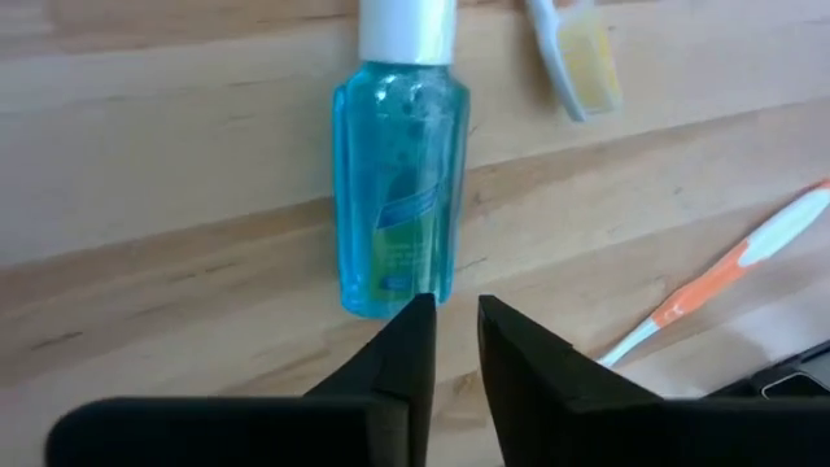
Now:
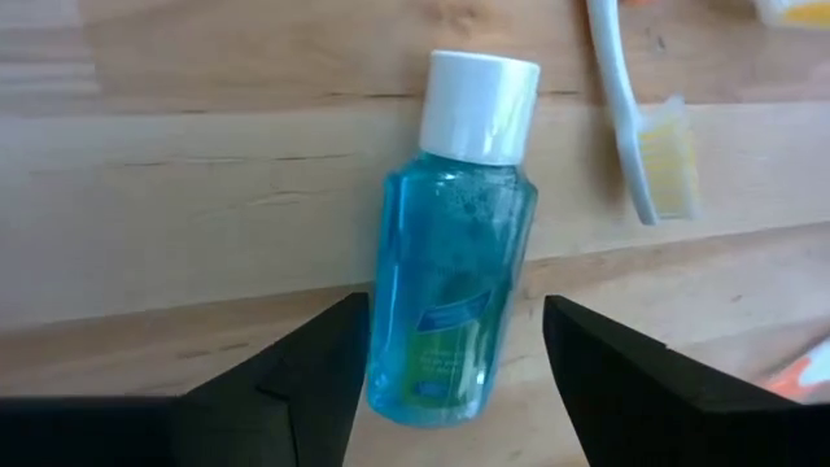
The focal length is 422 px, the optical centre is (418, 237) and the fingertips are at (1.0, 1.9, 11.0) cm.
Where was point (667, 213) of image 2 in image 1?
[592, 108]
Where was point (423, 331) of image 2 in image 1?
[381, 228]
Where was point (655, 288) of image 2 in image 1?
[601, 185]
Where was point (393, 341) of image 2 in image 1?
[358, 245]
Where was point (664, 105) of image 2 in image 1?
[578, 6]
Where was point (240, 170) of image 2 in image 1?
[198, 98]
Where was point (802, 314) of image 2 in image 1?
[739, 202]
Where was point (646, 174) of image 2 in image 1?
[567, 72]
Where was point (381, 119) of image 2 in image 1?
[322, 40]
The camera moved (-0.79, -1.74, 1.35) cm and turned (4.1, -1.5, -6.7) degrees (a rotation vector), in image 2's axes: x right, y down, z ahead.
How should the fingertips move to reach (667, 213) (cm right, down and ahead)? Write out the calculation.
Same point in image 1: (592, 108)
Lens distortion: small
Corrected for the turn = (592, 108) rotated by (-4.1, 1.5, 6.7) degrees = (614, 161)
Parallax in x = 614 - 667 = -53 px
Pixels from centre = 614 - 418 = 196 px
Depth = (focal length * move right - pixels from centre * move ahead) / parallax = (422 * (-0.79) - 196 * 1.35) / (-53) = (-333.38 - 264.6) / (-53) = -597.98 / (-53) = 11.3 cm
Right of the camera = (x - centre x) * depth / focal length = (667 - 418) * 11.3 / 422 = 6.7 cm
Down from the camera = (y - centre y) * depth / focal length = (213 - 237) * 11.3 / 422 = -0.6 cm
Offset = (right, down, depth) - fingertips = (6.7, -0.6, 11.3) - (1.0, 1.9, 11.0) = (5.7, -2.5, 0.3) cm
Between the fingers? no
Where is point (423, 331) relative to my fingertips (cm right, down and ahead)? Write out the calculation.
Same point in image 1: (381, 228)
Lens distortion: small
Corrected for the turn = (381, 228) rotated by (-4.1, 1.5, 6.7) degrees = (392, 255)
Parallax in y = 255 - 331 = -76 px
Pixels from centre = 255 - 237 = 18 px
Depth = (focal length * move down - pixels from centre * move ahead) / parallax = (422 * (-1.74) - 18 * 1.35) / (-76) = (-734.28 - 24.3) / (-76) = -758.58 / (-76) = 10.0 cm
Right of the camera = (x - centre x) * depth / focal length = (423 - 418) * 10.0 / 422 = 0.1 cm
Down from the camera = (y - centre y) * depth / focal length = (331 - 237) * 10.0 / 422 = 2.2 cm
Offset = (right, down, depth) - fingertips = (0.1, 2.2, 10.0) - (1.0, 1.9, 11.0) = (-0.9, 0.3, -1.0) cm
Between the fingers? yes
